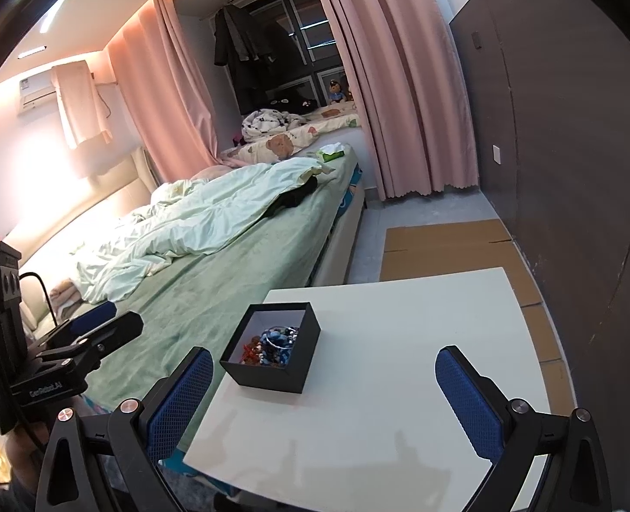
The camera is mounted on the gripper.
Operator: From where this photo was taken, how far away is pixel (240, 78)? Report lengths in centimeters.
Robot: Roughly 183.1cm
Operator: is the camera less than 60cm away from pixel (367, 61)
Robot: Nope
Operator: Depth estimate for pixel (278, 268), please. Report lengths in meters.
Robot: Roughly 0.620m
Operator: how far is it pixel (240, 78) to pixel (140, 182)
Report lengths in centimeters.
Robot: Roughly 133.6cm
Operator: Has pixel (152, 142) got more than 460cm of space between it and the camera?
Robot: Nope
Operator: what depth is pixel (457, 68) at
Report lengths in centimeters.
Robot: Roughly 113.7cm
